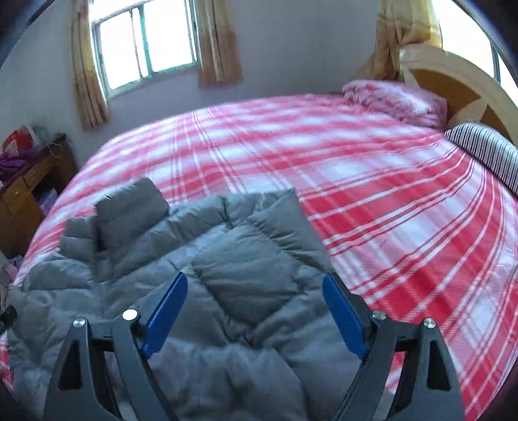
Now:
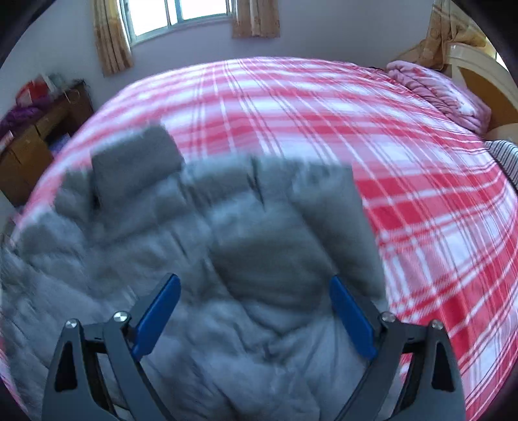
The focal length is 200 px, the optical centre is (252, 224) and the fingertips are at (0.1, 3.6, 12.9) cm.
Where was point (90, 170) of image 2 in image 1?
[93, 218]
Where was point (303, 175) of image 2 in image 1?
[260, 204]
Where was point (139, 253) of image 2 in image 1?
[142, 277]
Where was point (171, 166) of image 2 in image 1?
[160, 212]
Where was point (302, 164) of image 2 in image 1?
[259, 196]
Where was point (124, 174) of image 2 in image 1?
[123, 220]
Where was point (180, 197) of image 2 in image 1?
[171, 234]
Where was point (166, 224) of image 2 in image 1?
[163, 255]
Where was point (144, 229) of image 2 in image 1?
[145, 260]
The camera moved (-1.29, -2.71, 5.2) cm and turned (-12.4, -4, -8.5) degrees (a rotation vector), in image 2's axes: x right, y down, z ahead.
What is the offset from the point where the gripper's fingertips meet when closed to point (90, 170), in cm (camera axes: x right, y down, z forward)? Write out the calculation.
Same point in image 1: (93, 218)
Lens distortion: too large to triangulate
Estimated depth ~ 15.7 cm
Right of the camera ~ -17.4 cm
Down from the camera ~ -5.8 cm
Offset = (right, down, depth) - fingertips = (-17.4, -5.8, 15.7) - (0.1, 3.6, 12.9) = (-17.5, -9.4, 2.8) cm
Between the fingers? no
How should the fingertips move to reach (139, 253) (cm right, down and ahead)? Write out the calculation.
Same point in image 1: (142, 277)
Lens distortion: too large to triangulate
Estimated depth ~ 13.9 cm
Right of the camera ~ -8.9 cm
Down from the camera ~ 2.2 cm
Offset = (right, down, depth) - fingertips = (-8.9, 2.2, 13.9) - (0.1, 3.6, 12.9) = (-9.0, -1.4, 1.0) cm
Between the fingers? no
